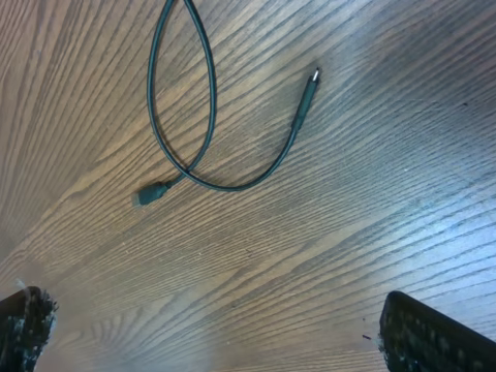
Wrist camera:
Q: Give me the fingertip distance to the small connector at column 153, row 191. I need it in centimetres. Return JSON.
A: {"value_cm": 22.9}
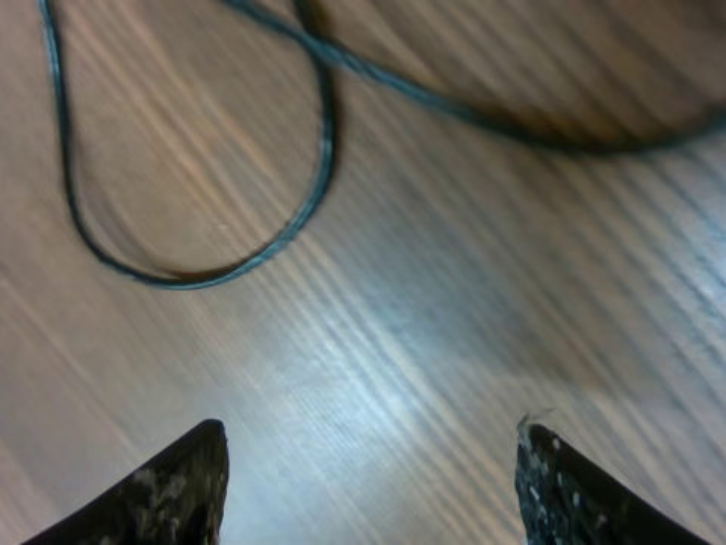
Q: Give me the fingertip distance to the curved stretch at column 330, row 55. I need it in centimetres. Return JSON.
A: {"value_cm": 11.5}
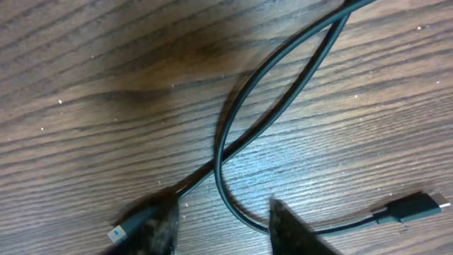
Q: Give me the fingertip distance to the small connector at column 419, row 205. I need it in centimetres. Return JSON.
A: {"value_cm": 13.5}
